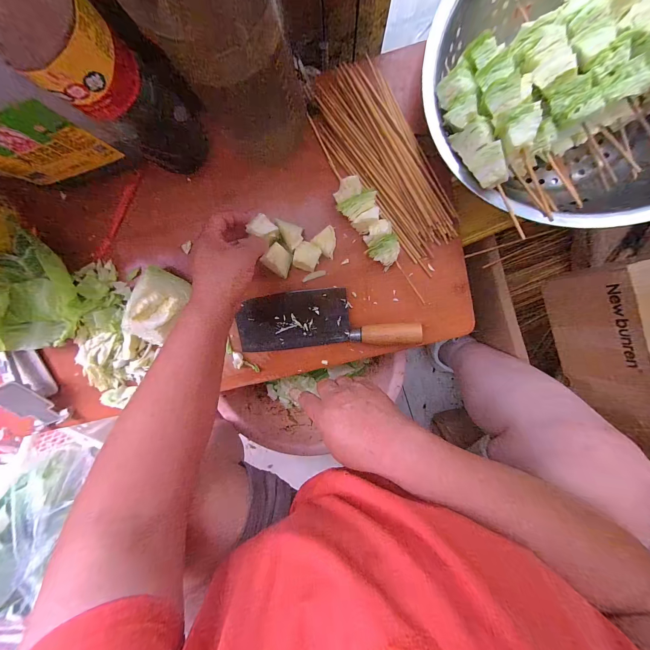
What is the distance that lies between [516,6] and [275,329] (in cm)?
53.0

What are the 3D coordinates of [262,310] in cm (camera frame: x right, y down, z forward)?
(-9.3, -2.2, 41.7)

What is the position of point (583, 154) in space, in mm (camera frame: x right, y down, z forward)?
(347, -229, 377)

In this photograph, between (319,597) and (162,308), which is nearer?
(319,597)

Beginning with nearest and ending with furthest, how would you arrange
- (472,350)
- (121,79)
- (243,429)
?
1. (121,79)
2. (472,350)
3. (243,429)

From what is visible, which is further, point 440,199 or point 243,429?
point 243,429

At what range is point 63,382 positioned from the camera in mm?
460

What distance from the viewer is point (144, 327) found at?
0.381m

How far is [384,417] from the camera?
274mm

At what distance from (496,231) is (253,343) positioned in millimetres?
401

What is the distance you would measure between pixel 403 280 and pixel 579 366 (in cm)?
27.5

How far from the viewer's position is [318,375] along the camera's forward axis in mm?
645

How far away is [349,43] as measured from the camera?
0.375 meters

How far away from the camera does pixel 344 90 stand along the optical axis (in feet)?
1.165

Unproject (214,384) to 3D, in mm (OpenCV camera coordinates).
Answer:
(-116, 62, 294)

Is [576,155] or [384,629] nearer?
[384,629]

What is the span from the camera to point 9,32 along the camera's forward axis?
0.601 ft

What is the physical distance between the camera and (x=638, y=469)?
257 millimetres

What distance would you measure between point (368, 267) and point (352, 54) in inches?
11.55

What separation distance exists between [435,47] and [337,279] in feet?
0.954

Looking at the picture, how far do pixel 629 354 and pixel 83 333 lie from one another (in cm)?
75.0

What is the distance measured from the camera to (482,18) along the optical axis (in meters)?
0.359

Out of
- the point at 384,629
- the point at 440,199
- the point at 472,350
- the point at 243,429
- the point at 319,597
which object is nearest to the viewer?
the point at 384,629
